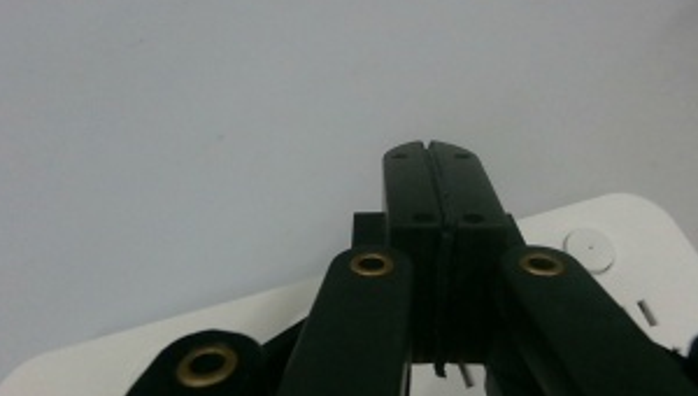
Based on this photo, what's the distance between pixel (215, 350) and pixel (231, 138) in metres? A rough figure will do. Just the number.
0.17
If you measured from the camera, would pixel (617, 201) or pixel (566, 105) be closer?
pixel (617, 201)
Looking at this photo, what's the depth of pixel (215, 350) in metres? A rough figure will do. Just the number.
0.06
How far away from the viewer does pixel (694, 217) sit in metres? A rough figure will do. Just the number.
0.18
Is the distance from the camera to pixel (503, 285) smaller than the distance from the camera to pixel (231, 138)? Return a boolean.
True
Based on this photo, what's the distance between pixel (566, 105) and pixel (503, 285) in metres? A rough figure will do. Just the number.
0.18
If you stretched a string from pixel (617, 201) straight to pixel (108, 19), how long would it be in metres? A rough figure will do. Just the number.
0.26
